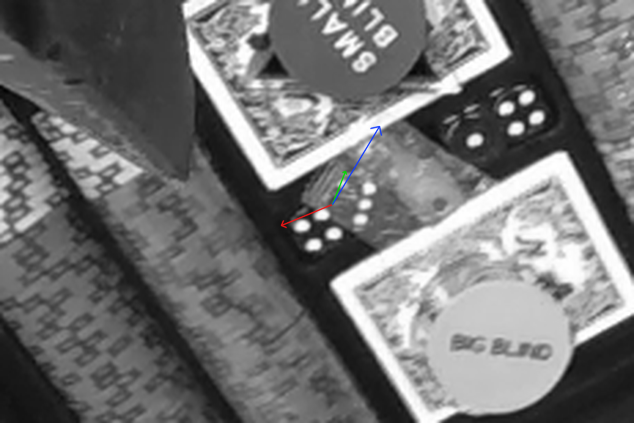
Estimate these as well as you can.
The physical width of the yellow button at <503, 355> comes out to 5.0 cm.
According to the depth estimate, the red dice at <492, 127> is 35.6 cm from the camera.
